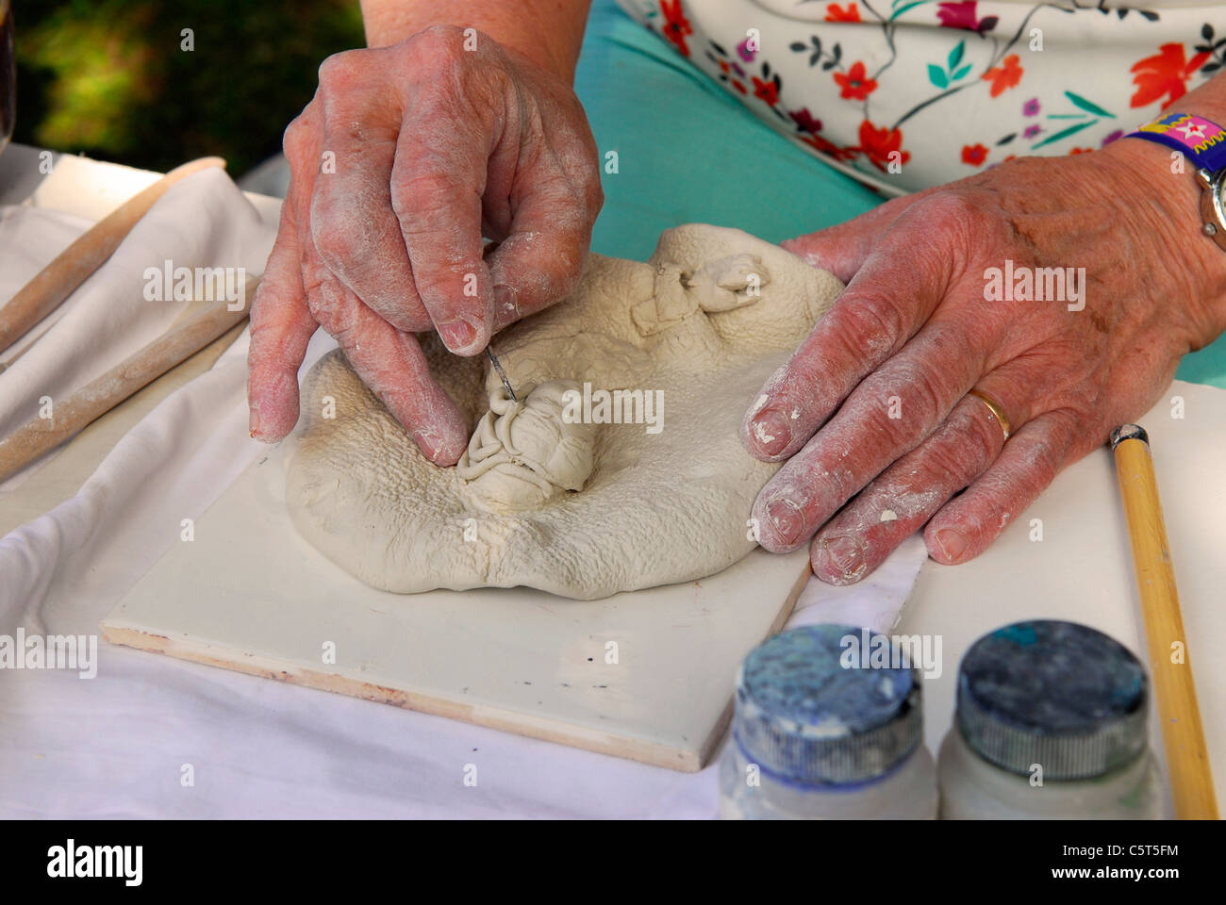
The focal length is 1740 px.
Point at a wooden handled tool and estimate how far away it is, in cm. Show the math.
Location: (1163, 627)
Edge pixels: (1126, 424), (1200, 818)
Size in the image = sqrt((1200 - 1126)^2 + (818 - 424)^2) = 401 px
True size ≈ 12.0 cm
Distance from the camera = focal length * true size / size in the image = 1740 * 12.0 / 401 = 52.1 cm
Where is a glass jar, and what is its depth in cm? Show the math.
Location: (825, 733)
Edge pixels: (737, 712), (931, 761)
Size in the image = sqrt((931 - 737)^2 + (761 - 712)^2) = 200 px
True size ≈ 4.6 cm
Distance from the camera = focal length * true size / size in the image = 1740 * 4.6 / 200 = 40.0 cm
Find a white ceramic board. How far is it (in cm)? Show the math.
Location: (460, 638)
Edge pixels: (136, 589), (735, 672)
Size in the image = sqrt((735 - 136)^2 + (672 - 589)^2) = 605 px
True size ≈ 18.8 cm
Distance from the camera = focal length * true size / size in the image = 1740 * 18.8 / 605 = 54.1 cm
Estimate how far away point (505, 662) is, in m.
0.531
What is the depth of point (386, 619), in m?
0.547
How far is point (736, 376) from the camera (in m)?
0.630
